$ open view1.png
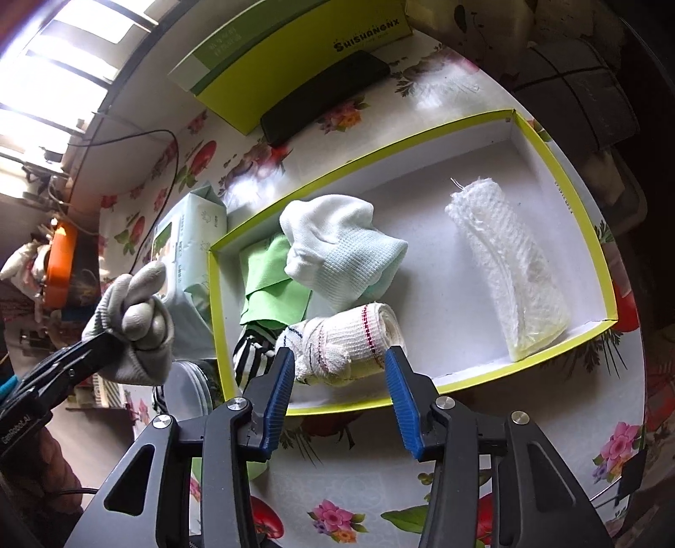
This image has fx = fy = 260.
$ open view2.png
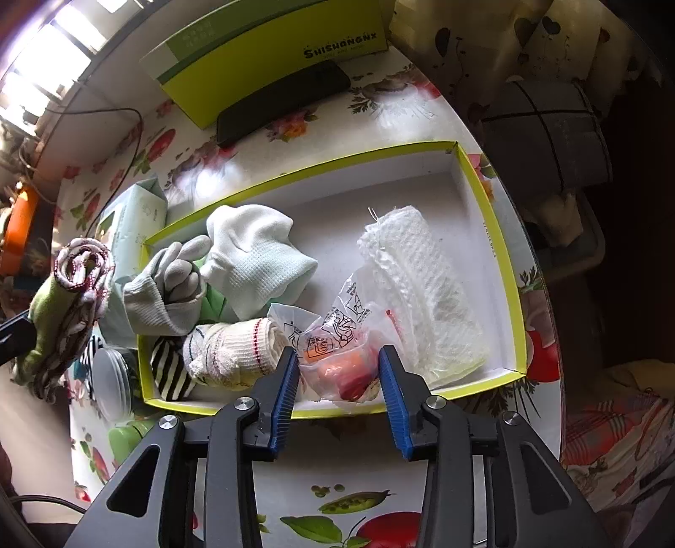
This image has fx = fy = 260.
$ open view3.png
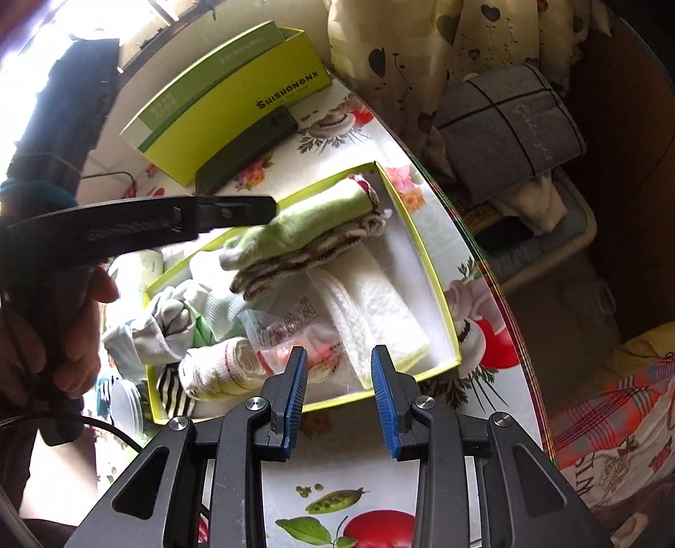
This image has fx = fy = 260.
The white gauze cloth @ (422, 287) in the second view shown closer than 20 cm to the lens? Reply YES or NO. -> YES
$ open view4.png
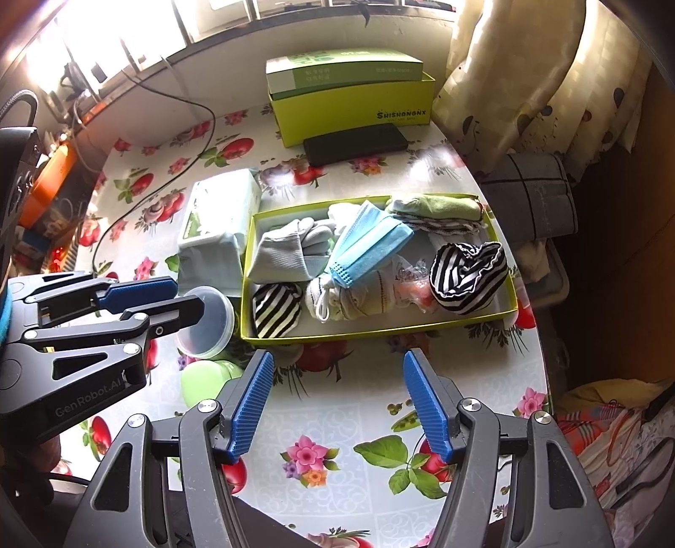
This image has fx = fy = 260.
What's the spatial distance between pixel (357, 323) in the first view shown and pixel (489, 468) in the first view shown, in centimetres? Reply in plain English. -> The vector from pixel (357, 323) in the first view shown to pixel (489, 468) in the first view shown has a length of 14.3 cm.
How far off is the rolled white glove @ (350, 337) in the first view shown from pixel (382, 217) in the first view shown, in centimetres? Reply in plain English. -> The distance from pixel (382, 217) in the first view shown to the rolled white glove @ (350, 337) in the first view shown is 9.6 cm.
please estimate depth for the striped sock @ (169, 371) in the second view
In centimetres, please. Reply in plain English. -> The camera is separated from the striped sock @ (169, 371) in the second view by 16.9 cm.
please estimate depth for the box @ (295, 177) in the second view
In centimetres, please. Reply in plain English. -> In camera coordinates, the box @ (295, 177) in the second view has a depth of 17.0 cm.
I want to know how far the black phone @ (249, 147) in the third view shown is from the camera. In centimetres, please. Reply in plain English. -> The camera is separated from the black phone @ (249, 147) in the third view shown by 28.5 cm.
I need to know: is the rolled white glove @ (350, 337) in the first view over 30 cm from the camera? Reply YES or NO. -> NO
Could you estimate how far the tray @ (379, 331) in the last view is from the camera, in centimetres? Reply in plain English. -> The tray @ (379, 331) in the last view is at a depth of 22.8 cm.
